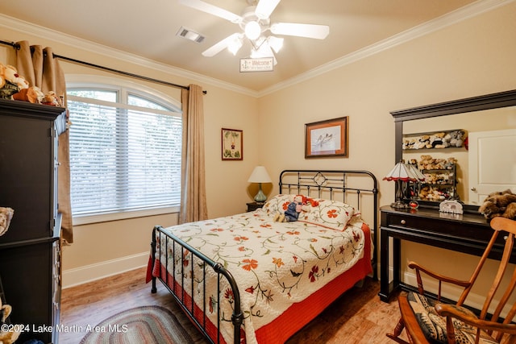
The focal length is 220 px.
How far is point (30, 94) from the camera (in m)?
1.215
